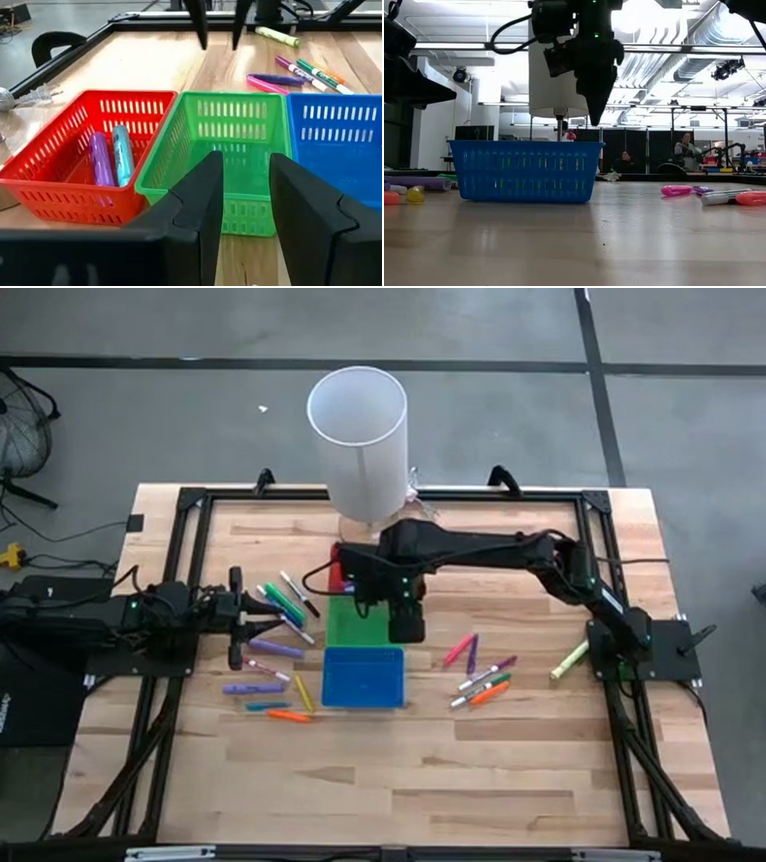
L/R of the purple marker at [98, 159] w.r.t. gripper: Left.
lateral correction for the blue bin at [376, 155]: Right 15.0 centimetres.
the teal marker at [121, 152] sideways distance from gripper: Left 11.2 centimetres.
